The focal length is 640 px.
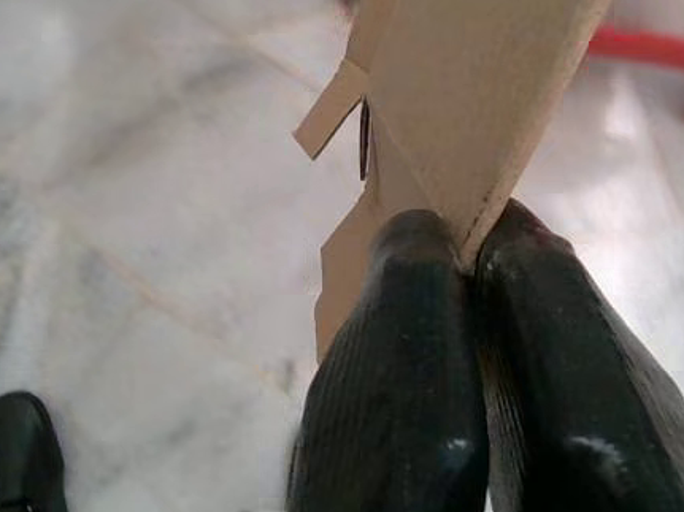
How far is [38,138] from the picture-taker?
76.8 cm

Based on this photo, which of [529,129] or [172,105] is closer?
[529,129]

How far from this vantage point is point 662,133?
722mm

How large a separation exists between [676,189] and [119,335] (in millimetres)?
635

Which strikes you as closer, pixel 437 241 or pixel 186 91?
pixel 437 241

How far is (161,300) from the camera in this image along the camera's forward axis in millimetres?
703

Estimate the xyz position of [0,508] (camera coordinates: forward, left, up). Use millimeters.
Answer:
(633, 324, -238)

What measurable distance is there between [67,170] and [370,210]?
2.268ft

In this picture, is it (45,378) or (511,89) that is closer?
(511,89)

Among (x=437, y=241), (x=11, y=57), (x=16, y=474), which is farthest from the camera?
(x=11, y=57)

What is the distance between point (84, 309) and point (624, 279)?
58.6cm

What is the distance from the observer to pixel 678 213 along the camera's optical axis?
2.310 feet

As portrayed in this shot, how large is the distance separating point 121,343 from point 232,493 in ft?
0.64

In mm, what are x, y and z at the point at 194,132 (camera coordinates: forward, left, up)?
(752, 174, 146)

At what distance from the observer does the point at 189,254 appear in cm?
71.1

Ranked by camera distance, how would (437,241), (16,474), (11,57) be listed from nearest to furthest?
(437,241), (16,474), (11,57)

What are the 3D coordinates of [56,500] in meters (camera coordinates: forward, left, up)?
(0.661, 0.284, -0.242)

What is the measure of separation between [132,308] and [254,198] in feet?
0.58

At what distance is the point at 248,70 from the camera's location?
774 mm

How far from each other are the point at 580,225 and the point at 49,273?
58.8 centimetres

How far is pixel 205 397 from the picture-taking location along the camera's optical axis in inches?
26.82

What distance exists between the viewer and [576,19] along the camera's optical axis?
0.235ft

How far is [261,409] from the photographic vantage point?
67.6cm
